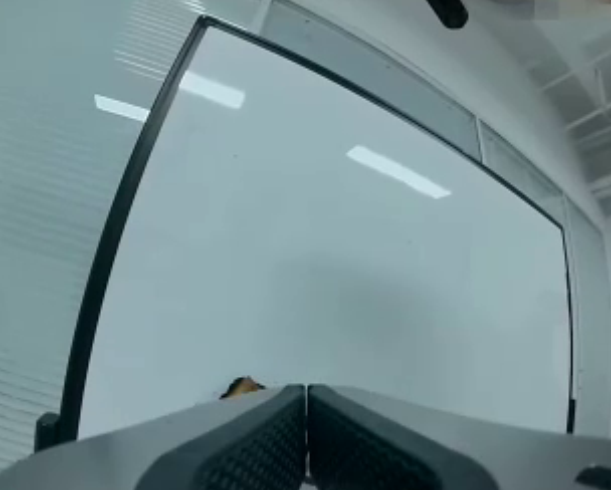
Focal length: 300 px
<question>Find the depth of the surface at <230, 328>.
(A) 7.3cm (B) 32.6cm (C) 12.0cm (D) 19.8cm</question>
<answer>B</answer>
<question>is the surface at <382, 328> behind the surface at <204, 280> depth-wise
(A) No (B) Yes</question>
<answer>B</answer>
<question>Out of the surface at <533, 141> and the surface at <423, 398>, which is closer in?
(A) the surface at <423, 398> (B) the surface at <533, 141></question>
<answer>A</answer>
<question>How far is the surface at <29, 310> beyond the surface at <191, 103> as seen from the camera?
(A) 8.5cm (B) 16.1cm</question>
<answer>A</answer>
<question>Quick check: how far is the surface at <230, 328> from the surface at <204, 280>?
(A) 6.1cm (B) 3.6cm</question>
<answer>A</answer>
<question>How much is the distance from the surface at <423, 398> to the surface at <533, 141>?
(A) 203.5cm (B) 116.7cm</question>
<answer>A</answer>
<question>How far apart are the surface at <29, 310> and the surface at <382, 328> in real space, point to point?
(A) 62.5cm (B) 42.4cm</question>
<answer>A</answer>
